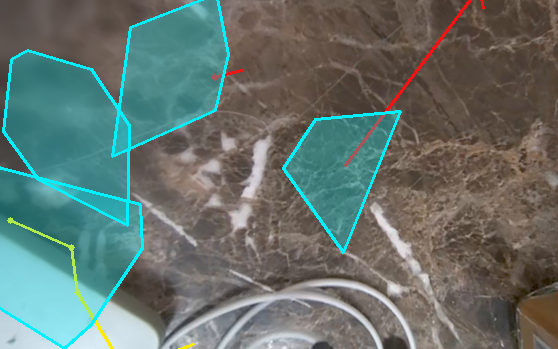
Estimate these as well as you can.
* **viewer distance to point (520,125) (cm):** 14.9
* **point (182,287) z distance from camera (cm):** 15.8
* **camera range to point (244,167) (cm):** 15.0
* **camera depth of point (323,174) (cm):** 15.1
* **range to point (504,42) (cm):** 14.3
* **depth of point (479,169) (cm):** 15.2
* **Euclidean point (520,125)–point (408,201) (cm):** 6.7
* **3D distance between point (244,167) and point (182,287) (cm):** 5.3
